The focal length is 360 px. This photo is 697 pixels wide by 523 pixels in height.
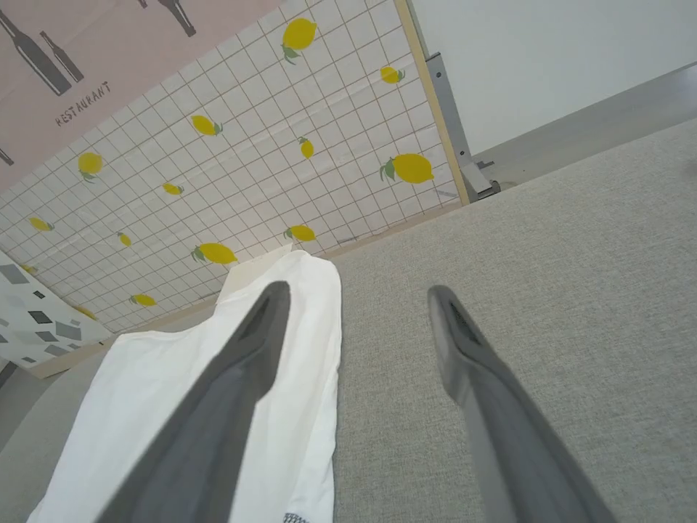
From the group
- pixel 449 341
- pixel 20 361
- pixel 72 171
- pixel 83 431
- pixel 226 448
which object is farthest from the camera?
pixel 20 361

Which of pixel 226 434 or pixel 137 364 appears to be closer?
pixel 226 434

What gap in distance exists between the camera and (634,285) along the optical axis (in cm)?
23.5

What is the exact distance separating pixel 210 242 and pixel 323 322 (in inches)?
30.34

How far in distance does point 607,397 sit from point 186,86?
0.862 meters

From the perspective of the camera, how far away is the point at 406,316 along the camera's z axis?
0.298m

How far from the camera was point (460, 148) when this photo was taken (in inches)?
38.67

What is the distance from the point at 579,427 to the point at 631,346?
6.1 centimetres

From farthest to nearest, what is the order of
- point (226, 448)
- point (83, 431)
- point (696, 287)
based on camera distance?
1. point (83, 431)
2. point (696, 287)
3. point (226, 448)

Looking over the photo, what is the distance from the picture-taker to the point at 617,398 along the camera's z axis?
190mm

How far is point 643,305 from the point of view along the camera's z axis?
22.2 centimetres

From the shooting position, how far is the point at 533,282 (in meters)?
0.270

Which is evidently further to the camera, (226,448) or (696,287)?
(696,287)

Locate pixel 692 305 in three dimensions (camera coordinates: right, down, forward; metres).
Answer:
(0.208, 0.027, 0.209)

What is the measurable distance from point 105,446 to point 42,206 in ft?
2.943

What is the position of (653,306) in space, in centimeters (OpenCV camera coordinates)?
(19.1, 2.8, 21.9)

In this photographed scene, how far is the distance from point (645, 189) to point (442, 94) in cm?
69.8

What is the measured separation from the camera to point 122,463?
31.5 centimetres

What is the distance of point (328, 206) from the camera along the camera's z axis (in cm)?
92.1

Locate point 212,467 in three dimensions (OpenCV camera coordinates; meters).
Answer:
(-0.024, 0.036, 0.062)

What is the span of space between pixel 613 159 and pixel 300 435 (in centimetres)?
38.3

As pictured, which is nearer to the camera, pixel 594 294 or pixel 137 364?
pixel 594 294

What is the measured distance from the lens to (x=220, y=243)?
3.291 ft
